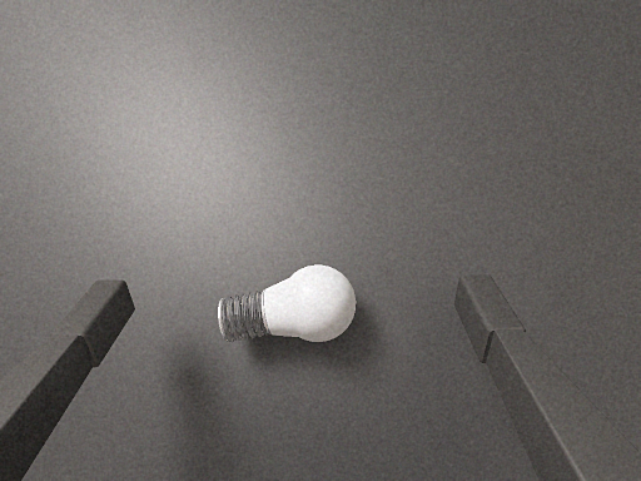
> Work out how far the bulb at pixel (292, 308) is from the camera's viewpoint. (Unit: centimeters) No need to be exact. Tell me briefly.
Roughly 11cm from the viewpoint.
> Which has the larger depth value, the spot at (11, 135) or the spot at (626, 110)? Tell me briefly.
Looks like the spot at (11, 135).
> depth check: the spot at (546, 187) vs the spot at (178, 9), which is farther
Answer in a sentence.
The more distant is the spot at (178, 9).
> Tell me if the spot at (118, 85) is farther away than the spot at (614, 279).
yes
> The spot at (531, 232) is how far from the camera (centimeters)? No need to be exact. Answer in a sentence.
I'd estimate 13cm.
> Estimate how far the bulb at pixel (292, 308) lies from the spot at (626, 110) in the physical scene. (Unit: centimeters) No need to be exact. Tell me briefly.
roughly 14cm
> Not the pixel distance, the real one: how far is the spot at (531, 232) from the spot at (614, 279) (centimeters)? No need to be exact. Tell me briefly.
3cm
